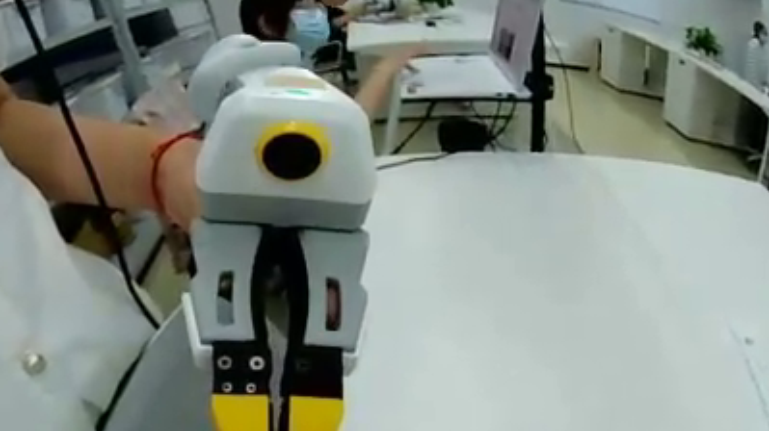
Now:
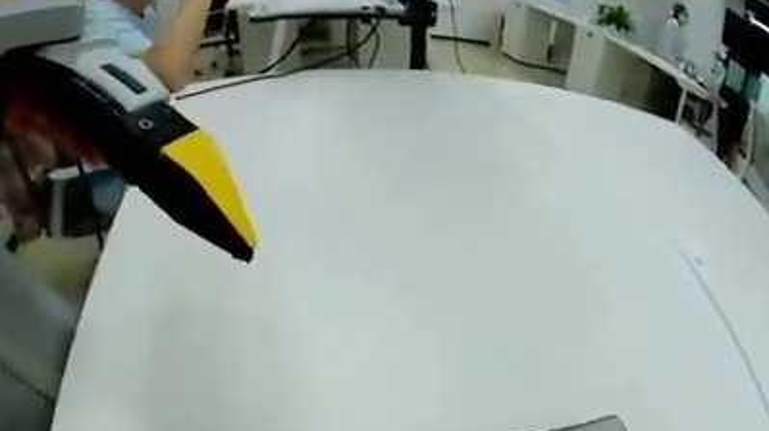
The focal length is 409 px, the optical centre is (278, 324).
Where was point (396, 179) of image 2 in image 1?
[534, 281]
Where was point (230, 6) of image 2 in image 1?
[350, 46]
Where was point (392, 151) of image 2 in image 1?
[530, 251]
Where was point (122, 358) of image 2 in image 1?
[361, 414]
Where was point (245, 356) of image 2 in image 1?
[444, 417]
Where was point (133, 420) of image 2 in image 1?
out of view
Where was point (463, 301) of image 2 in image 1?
[574, 383]
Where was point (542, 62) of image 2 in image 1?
[640, 89]
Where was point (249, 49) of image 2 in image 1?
[366, 83]
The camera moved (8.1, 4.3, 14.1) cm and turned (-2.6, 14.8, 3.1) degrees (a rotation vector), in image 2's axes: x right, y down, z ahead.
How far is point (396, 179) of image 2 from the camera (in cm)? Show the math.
Match in image 1: (534, 281)
Lens distortion: too large to triangulate
Estimated depth: about 33.9 cm
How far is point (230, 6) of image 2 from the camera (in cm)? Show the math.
Match in image 1: (350, 46)
Lens distortion: too large to triangulate
Estimated depth: about 146.5 cm
